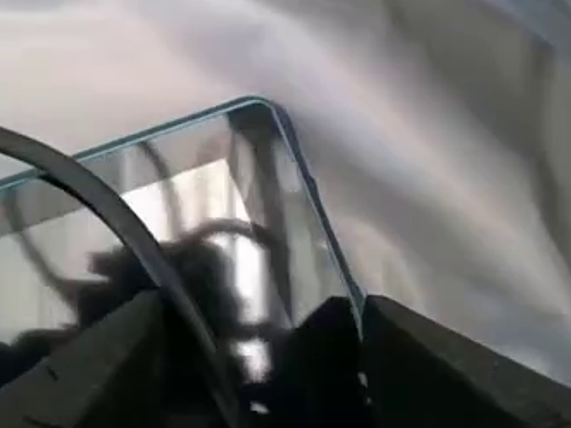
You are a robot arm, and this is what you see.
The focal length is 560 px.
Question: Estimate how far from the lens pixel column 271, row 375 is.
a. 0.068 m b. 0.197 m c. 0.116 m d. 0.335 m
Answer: c.

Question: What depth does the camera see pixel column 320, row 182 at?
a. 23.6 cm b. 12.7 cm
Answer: b.

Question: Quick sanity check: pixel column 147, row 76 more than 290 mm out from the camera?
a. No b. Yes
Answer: a.

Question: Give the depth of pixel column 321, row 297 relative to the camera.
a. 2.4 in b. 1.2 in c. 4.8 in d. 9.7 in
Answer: c.

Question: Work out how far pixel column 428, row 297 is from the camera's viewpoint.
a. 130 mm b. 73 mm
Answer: a.

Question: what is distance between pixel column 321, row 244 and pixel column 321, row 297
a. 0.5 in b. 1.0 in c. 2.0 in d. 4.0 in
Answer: a.

